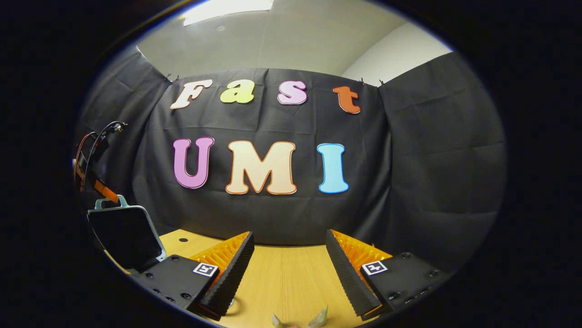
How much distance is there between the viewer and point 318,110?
0.85 meters

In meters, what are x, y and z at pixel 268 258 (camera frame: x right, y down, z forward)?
(-0.106, 0.488, 0.559)

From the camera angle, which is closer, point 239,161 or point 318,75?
point 239,161

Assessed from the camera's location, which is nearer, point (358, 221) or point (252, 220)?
point (252, 220)

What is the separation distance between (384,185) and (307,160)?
568 mm

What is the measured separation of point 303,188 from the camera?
0.75 meters

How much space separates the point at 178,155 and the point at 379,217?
4.437 ft

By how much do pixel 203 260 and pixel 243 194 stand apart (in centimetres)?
64.7

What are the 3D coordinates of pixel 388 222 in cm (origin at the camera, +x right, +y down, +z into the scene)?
(67.2, 42.8, 78.3)

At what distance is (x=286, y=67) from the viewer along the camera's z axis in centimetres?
196.6

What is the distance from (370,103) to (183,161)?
1.38 meters

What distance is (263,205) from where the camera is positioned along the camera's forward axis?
70.3 centimetres

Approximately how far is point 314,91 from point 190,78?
1.08m

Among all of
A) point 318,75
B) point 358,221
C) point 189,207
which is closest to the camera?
point 189,207

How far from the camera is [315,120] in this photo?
83.8cm

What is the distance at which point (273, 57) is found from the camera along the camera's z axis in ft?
5.54

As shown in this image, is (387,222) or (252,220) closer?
(252,220)

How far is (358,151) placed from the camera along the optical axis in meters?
0.83

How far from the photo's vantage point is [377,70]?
3.770ft

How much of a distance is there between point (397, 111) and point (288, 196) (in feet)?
3.49

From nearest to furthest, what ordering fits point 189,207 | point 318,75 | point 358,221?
point 189,207
point 358,221
point 318,75

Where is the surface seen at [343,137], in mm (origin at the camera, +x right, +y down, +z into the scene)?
(316, -209, 838)

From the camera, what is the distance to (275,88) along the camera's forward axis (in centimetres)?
85.7
